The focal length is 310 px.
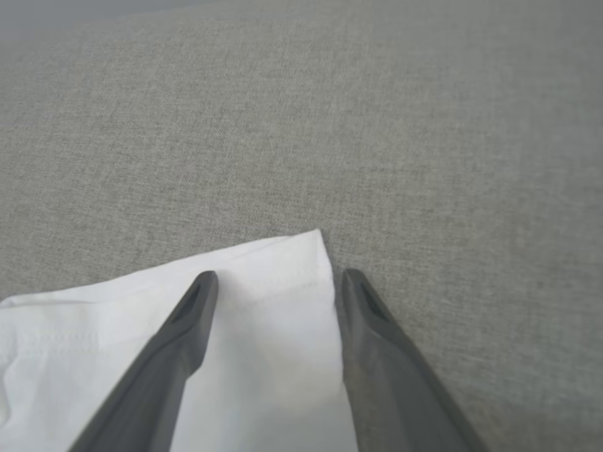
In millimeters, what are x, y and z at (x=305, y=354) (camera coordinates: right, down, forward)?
(1, 40, 94)

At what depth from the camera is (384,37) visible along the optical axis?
128 millimetres

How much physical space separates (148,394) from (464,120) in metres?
0.12

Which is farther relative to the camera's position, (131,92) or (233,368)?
(131,92)

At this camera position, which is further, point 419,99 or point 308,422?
point 419,99

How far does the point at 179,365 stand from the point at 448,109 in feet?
0.38

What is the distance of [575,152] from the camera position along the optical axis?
9.8 centimetres

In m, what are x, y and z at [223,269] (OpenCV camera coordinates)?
(-0.027, 0.015, 0.106)

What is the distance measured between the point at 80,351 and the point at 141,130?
0.313ft

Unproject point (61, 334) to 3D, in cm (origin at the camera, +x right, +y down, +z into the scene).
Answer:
(-8.9, 4.0, 10.4)

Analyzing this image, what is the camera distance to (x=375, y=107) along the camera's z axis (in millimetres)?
116

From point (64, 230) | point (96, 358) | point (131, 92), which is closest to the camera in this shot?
point (96, 358)

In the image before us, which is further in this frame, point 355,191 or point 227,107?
point 227,107

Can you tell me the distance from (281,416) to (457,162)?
9.6 cm

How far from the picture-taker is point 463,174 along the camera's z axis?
102mm

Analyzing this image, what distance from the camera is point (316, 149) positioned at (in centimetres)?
11.5

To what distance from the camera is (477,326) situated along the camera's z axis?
0.09 m

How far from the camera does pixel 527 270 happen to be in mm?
89

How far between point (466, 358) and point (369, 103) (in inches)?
3.51

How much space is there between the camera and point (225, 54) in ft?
0.47

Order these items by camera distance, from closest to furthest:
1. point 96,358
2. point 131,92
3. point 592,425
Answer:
point 592,425, point 96,358, point 131,92

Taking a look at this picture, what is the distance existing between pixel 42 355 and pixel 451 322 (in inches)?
5.51

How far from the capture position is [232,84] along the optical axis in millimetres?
135
